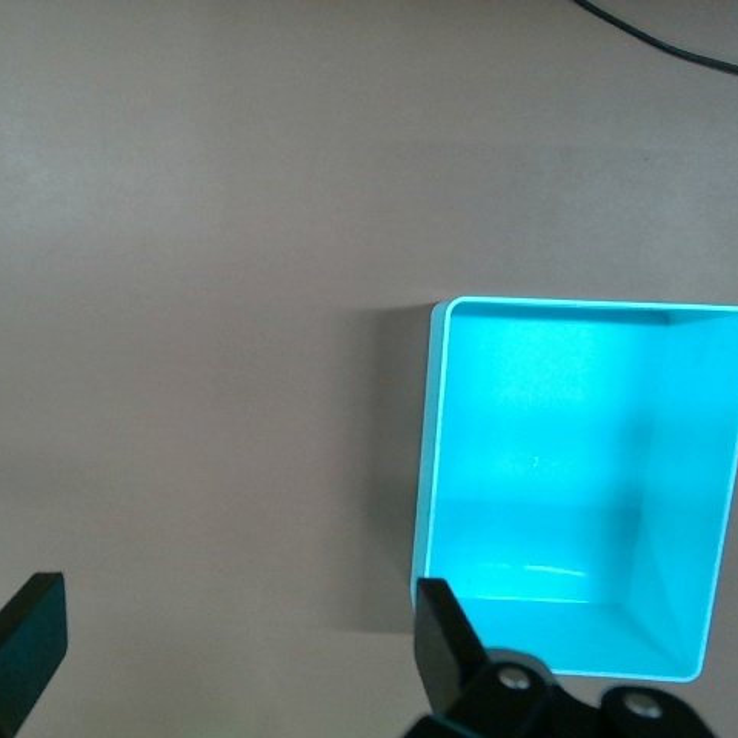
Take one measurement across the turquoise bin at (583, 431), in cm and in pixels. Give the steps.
Real size ≈ 32.3 cm
Edge pixels: (568, 674), (597, 301)
Size in pixels = √((597 - 568)² + (674 - 301)²) = 374 px
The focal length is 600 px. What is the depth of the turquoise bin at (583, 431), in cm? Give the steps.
Distance from the camera = focal length × real size / size in pixels = 600 × 32.3 / 374 = 51.8 cm
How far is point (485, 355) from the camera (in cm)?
55.4
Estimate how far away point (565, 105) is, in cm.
51.3
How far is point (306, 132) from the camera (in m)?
0.526
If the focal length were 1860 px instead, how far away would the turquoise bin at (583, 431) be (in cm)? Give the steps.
Distance from the camera = focal length × real size / size in pixels = 1860 × 32.3 / 374 = 160.6 cm
